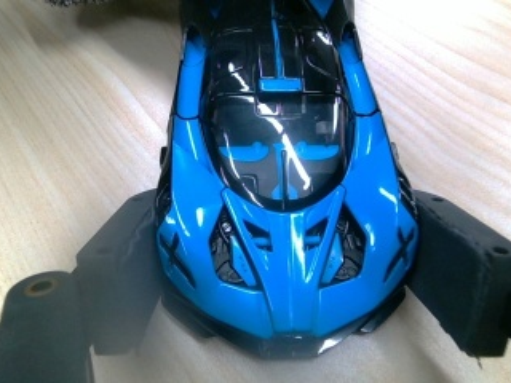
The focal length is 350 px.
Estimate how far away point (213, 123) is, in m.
0.086
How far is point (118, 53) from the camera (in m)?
0.154
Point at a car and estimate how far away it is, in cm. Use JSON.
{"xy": [286, 211], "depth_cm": 7.8}
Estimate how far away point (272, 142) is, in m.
0.083
